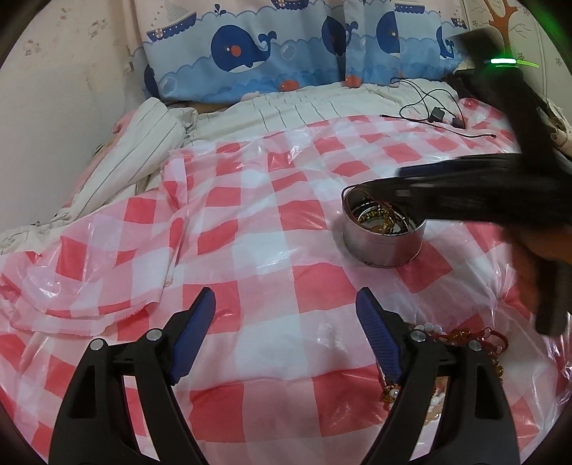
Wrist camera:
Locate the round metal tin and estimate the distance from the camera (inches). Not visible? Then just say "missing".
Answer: (384, 235), 7.4 inches
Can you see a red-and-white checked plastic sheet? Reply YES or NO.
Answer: YES
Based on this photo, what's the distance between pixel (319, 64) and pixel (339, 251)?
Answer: roughly 37.1 inches
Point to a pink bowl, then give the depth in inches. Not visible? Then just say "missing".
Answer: missing
